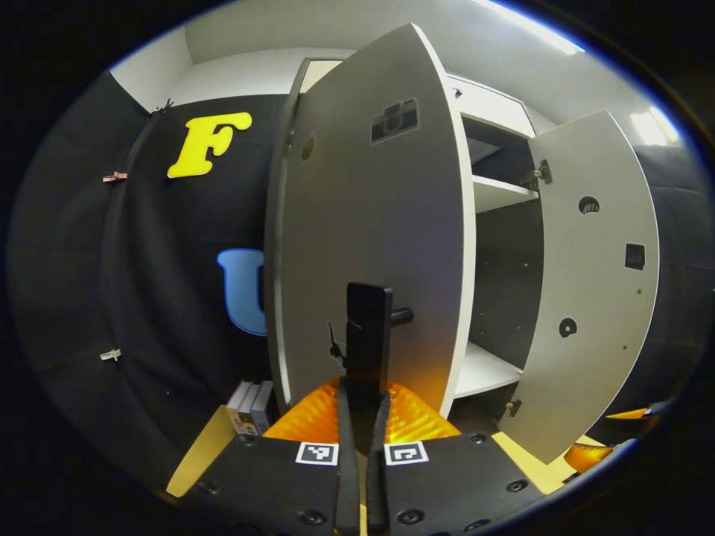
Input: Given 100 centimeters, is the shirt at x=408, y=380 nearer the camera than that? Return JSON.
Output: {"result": null}
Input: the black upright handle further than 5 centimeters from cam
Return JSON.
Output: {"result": true}
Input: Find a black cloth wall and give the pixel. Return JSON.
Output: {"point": [166, 283]}
